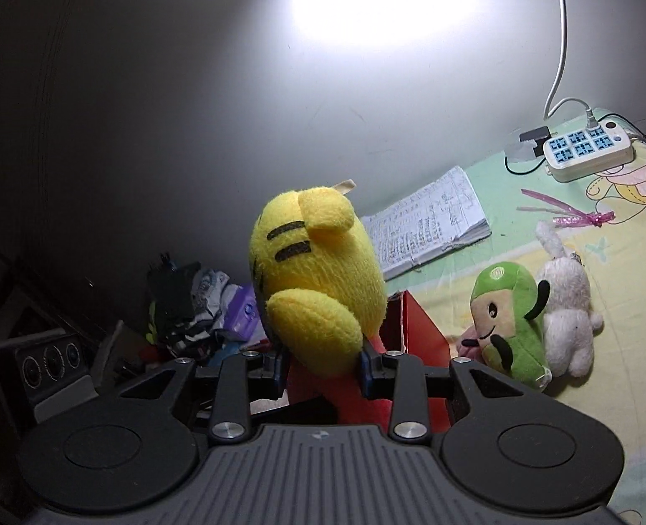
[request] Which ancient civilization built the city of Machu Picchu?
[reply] The Inca built Machu Picchu.
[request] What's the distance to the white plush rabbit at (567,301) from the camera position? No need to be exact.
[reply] 24 cm
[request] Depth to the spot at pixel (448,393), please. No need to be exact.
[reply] 8 cm
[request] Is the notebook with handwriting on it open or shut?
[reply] The notebook is open, with its written page showing.
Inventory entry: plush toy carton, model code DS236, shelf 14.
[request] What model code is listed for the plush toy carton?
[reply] The model code listed is DS236.
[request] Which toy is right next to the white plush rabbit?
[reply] A green plush toy with a smiling face is right next to the white rabbit.
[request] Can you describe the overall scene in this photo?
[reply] A black gripper reaches in from the bottom of the view, with a yellow plush toy between its jaws. Behind it are a pale printed cloth with several objects on it, a plain wall lit by a bright spot, and a dark cluttered area on the left.
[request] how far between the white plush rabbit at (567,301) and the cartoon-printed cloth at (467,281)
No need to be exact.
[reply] 19 cm
